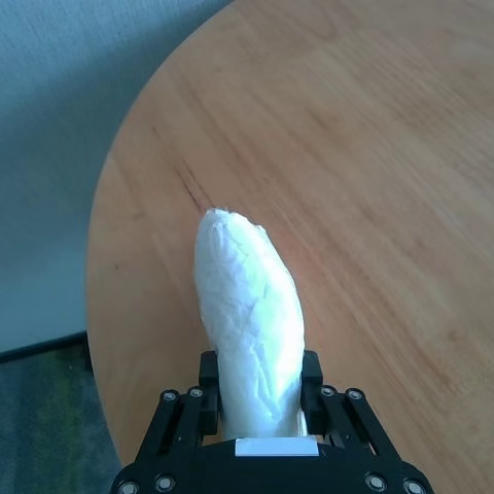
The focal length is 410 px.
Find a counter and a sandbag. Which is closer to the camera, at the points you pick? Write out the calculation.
Counter: at (403, 185), depth ≈ 24.3 cm
Sandbag: at (251, 324), depth ≈ 15.9 cm
Comparison: 15.9 < 24.3
Closer to the camera: sandbag
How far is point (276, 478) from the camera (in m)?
0.092
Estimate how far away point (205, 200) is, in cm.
25.7
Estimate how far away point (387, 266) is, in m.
0.220
